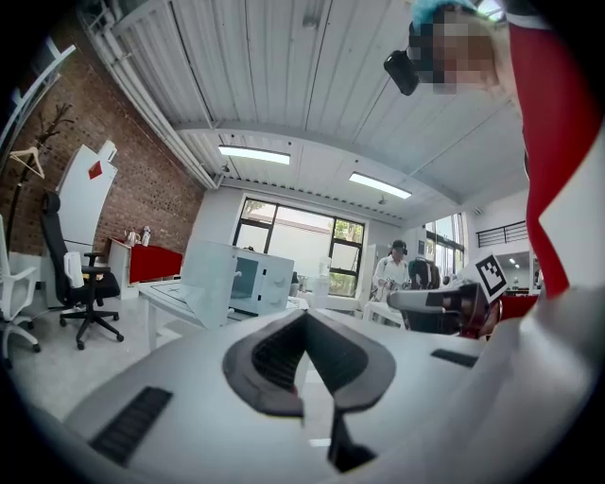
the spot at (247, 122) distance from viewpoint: 1.64 m
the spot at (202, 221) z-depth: 3.13 m
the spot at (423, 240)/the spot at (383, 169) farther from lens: the spot at (423, 240)
